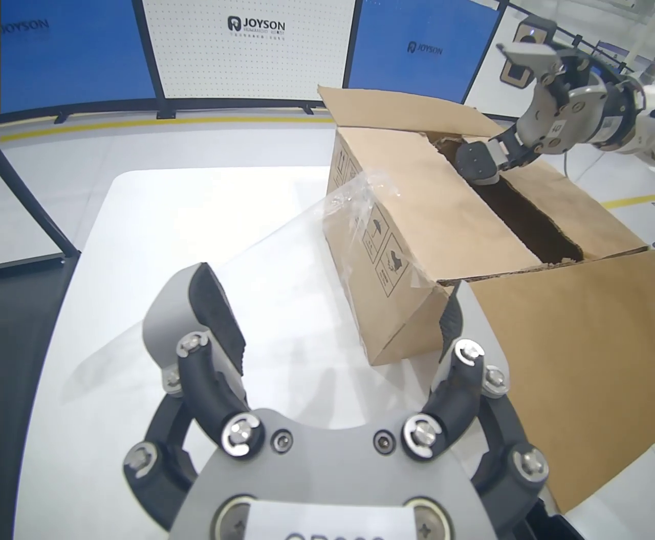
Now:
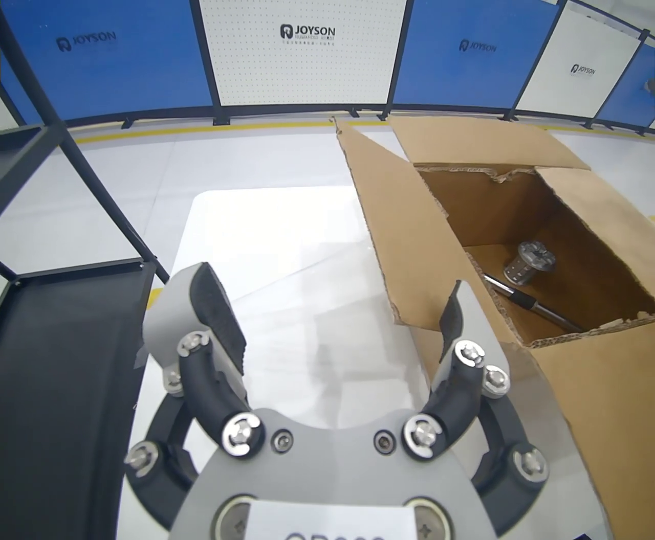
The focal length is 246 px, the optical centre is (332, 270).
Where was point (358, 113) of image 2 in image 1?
[312, 110]
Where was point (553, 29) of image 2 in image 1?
[496, 31]
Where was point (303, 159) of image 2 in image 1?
[257, 154]
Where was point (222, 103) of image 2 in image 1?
[166, 96]
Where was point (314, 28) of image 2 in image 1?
[263, 22]
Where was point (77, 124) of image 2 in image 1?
[5, 120]
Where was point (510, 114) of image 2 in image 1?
hidden
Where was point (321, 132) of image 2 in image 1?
[271, 127]
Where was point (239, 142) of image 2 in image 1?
[187, 137]
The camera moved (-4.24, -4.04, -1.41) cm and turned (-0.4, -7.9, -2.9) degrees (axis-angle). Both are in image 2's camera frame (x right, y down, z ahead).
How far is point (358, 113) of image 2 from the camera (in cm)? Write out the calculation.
Match in image 1: (312, 110)
Lens distortion: small
With the camera's turn undone = (312, 110) rotated by (0.4, 7.9, 2.9) degrees = (354, 107)
Disparity in y = 107 − 113 = -6 px, too small to triangulate
Depth by eye ≈ 221.8 cm
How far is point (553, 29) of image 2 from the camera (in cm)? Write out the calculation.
Match in image 1: (496, 31)
Lens distortion: too large to triangulate
Depth by eye ≈ 188.5 cm
